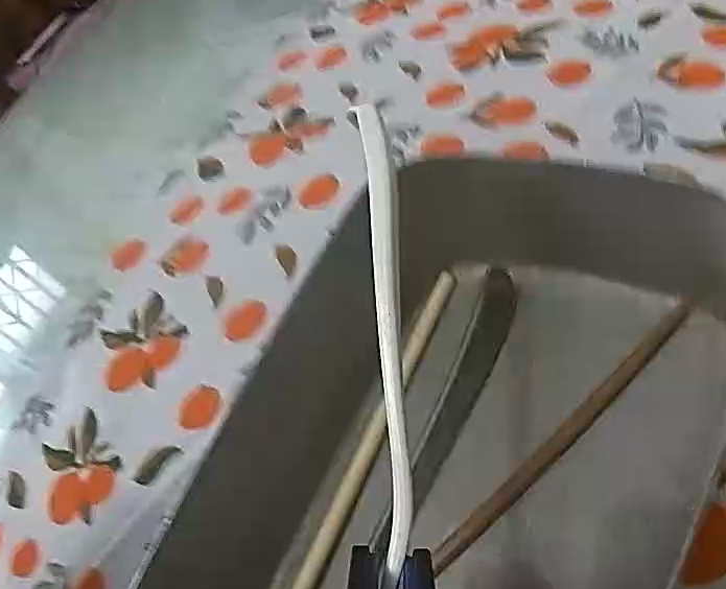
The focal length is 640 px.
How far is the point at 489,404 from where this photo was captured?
19.9cm

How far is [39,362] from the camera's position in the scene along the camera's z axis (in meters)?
0.34

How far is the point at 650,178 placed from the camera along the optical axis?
0.16 m

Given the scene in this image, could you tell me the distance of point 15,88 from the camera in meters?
1.38

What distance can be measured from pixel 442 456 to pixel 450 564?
35 mm

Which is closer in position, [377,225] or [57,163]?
[377,225]

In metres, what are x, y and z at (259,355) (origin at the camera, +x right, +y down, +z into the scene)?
(-0.029, 0.017, 0.178)

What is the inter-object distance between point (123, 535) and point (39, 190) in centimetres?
38.6

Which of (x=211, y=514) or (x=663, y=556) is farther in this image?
(x=211, y=514)

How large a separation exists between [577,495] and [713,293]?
73mm

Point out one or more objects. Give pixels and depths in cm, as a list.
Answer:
- brown chopstick [582, 419]: 18.2 cm
- pale chopstick [361, 461]: 20.1 cm
- white spoon [387, 291]: 13.1 cm
- metal utensil [477, 356]: 21.1 cm

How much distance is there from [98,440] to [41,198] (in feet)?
1.00

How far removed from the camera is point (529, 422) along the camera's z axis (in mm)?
190

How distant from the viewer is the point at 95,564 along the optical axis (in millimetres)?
232

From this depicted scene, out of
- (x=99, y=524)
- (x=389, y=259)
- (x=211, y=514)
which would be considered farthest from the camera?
(x=99, y=524)

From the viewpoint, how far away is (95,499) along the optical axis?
0.25m

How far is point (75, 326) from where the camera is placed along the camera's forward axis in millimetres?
338

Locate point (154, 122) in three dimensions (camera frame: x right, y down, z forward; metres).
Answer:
(-0.159, -0.136, 0.467)
